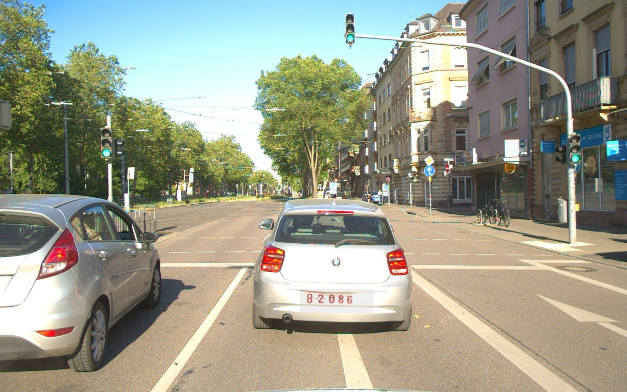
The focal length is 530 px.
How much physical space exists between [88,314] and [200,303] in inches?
120

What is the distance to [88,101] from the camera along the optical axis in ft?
200

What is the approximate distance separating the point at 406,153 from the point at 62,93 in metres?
35.1

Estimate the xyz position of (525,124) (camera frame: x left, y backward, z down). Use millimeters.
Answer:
(-10523, -26825, -3317)

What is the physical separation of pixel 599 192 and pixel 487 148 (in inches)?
460

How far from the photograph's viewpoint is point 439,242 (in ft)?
52.3

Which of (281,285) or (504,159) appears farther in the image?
(504,159)

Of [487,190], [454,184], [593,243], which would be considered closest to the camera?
[593,243]

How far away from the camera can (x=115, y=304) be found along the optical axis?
4811mm

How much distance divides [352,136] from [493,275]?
55.9 meters

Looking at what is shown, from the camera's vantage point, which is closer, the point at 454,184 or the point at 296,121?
the point at 454,184

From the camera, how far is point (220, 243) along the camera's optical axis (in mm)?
15082

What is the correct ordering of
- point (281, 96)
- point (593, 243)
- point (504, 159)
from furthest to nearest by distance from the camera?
1. point (281, 96)
2. point (504, 159)
3. point (593, 243)

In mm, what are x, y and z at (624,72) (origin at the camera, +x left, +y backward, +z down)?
(-10843, -18716, -4091)

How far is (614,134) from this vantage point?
19.4m

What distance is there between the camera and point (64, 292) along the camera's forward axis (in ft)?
13.3

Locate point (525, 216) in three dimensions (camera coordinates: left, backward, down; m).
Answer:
(-10.53, -26.83, 1.12)

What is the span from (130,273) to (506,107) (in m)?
27.9

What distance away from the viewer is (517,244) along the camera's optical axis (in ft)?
51.1

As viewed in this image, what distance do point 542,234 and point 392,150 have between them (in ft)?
152

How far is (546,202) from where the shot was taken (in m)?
25.4

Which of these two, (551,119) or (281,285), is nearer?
(281,285)

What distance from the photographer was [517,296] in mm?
7862
